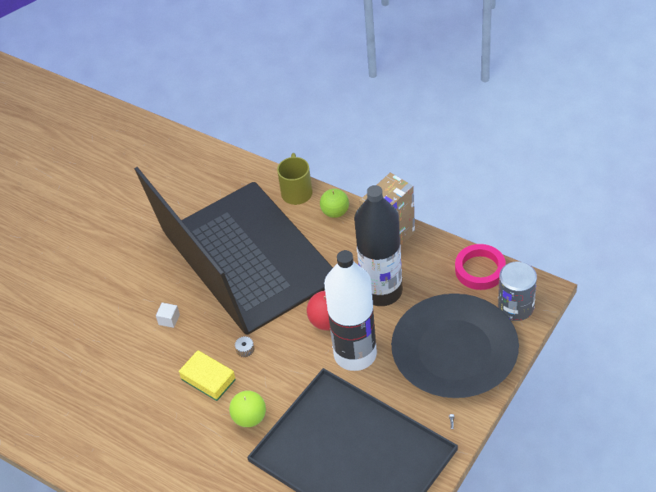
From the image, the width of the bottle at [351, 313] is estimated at eight centimetres.
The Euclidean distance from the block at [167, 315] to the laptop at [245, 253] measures twenty-three centimetres.
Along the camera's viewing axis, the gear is two hundred forty-four centimetres out.
